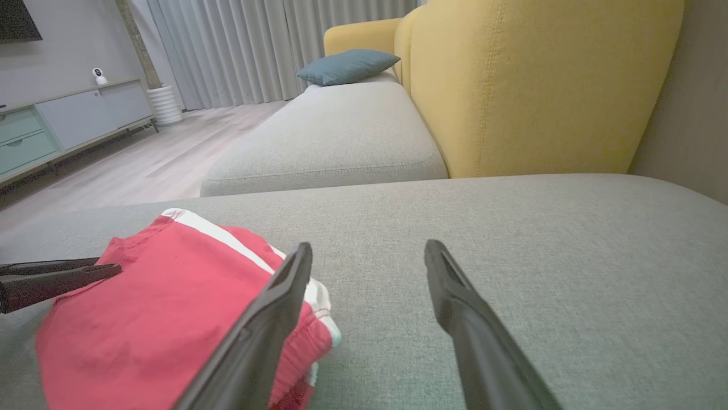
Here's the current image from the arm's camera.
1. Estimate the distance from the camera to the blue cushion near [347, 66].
150.1 centimeters.
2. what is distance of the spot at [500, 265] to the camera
23.4 centimeters.
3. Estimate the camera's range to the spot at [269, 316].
7.6 centimeters.
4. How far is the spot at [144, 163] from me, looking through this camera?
188.0 centimeters.
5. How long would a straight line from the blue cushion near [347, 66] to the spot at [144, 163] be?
152.4 centimeters.
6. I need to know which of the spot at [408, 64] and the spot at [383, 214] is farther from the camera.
The spot at [408, 64].
